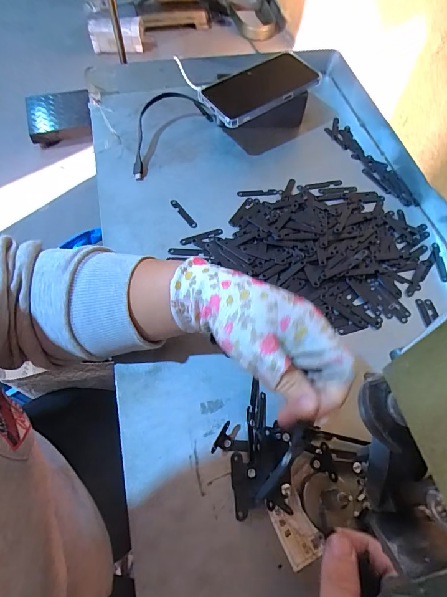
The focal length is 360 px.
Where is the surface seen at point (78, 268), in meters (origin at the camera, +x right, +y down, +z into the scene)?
(-0.124, -0.026, 0.305)

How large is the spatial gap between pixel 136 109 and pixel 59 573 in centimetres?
56.1

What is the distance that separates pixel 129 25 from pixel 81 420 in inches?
89.08

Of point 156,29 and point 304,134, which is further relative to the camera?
point 156,29

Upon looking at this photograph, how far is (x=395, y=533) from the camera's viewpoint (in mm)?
168

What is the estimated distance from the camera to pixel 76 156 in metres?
1.567

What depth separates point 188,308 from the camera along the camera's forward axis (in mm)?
275

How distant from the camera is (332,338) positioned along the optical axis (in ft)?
0.787

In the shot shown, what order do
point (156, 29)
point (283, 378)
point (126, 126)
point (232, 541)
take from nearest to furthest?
point (283, 378) → point (232, 541) → point (126, 126) → point (156, 29)

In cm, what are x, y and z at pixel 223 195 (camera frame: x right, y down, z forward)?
(0.0, -13.1, 45.4)

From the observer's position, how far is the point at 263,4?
7.344ft

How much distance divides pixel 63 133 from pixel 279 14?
144.2 cm

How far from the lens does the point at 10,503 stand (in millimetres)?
258

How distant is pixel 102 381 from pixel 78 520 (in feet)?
0.742

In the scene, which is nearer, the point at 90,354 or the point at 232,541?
the point at 232,541

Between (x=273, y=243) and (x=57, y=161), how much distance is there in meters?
1.514

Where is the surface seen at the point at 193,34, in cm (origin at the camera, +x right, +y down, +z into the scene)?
(-18.8, -164.3, 222.3)

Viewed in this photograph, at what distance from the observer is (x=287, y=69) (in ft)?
1.669

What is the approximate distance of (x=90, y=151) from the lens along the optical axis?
5.099 feet

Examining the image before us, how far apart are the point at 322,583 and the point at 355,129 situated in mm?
546

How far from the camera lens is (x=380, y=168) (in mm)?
494

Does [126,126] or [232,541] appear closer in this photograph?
[232,541]

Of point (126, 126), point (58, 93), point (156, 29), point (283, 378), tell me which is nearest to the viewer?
point (283, 378)
